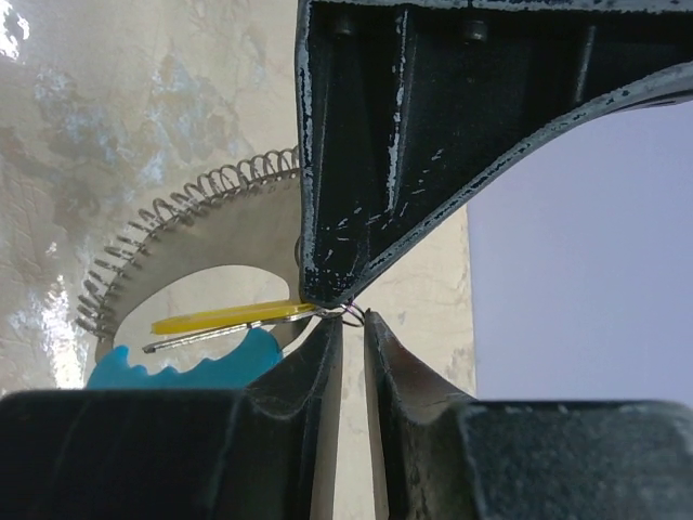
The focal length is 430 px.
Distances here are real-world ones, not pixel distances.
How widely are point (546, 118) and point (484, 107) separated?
14 millimetres

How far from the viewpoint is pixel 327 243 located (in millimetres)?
120

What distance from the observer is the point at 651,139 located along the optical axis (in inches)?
19.20

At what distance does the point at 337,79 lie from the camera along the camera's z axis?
0.107 meters

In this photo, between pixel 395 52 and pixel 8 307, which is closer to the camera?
pixel 395 52

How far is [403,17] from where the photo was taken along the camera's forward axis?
9.0 cm

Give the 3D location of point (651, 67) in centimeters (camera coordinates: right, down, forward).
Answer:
(6.1, -4.1, 8.7)

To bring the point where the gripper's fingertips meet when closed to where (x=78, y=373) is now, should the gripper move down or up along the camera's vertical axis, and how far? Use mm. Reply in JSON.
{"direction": "down", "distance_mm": 56}

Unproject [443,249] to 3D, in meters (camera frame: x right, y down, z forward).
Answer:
(0.127, -0.024, 0.613)

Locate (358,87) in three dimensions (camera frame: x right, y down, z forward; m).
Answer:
(0.001, -0.045, 0.106)

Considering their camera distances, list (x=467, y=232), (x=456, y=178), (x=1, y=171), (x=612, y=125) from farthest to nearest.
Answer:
(x=467, y=232) → (x=612, y=125) → (x=1, y=171) → (x=456, y=178)

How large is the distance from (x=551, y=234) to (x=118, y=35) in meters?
0.536

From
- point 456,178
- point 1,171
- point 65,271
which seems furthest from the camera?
point 65,271

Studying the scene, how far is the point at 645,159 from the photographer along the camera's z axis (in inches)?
19.46

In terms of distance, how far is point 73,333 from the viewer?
289 mm

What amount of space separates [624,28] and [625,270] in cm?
53.2

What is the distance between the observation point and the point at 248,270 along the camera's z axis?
0.385 meters

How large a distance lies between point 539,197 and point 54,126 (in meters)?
0.547

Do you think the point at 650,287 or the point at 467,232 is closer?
the point at 650,287

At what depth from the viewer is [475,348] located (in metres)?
0.695

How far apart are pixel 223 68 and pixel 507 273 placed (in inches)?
18.65

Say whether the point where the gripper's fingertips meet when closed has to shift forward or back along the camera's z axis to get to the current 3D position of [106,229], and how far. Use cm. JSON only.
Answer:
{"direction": "forward", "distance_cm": 15.2}

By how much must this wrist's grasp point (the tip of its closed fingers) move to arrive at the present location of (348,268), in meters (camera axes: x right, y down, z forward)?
(-0.001, -0.017, -0.028)

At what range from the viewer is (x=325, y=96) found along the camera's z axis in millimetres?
107

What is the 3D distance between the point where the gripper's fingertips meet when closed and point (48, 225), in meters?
0.241

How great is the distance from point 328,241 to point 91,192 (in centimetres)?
25.1
